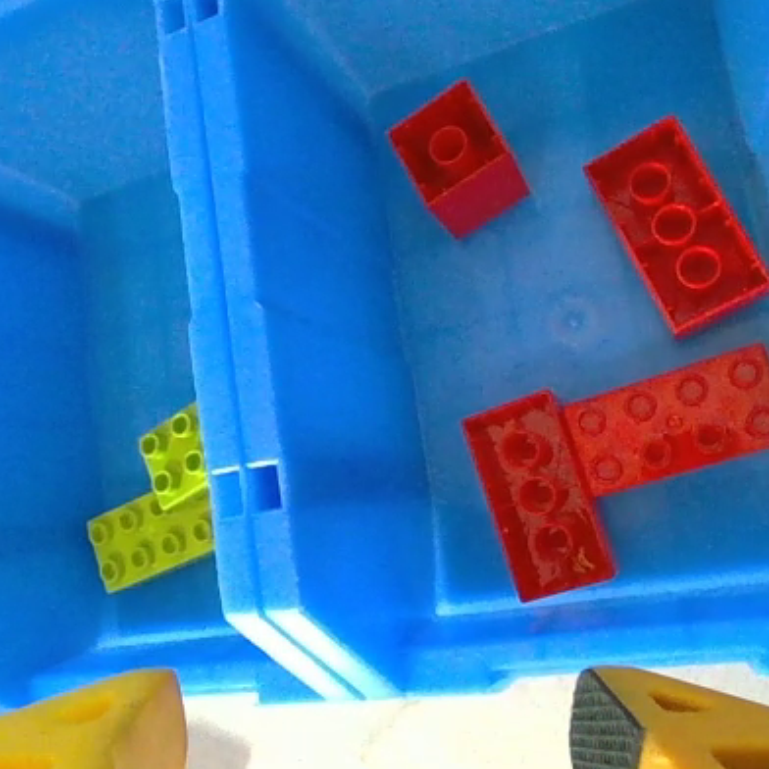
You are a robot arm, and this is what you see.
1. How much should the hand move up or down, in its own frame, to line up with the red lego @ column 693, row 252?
Up: 1.3 centimetres.
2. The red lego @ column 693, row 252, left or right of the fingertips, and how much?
Right: 10.0 centimetres.
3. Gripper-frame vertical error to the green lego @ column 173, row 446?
Down: 6.7 centimetres.
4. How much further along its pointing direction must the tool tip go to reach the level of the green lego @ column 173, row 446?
Approx. 19.2 centimetres.
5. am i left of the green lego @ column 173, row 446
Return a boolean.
False
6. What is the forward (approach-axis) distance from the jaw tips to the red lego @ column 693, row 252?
Approx. 17.3 centimetres.
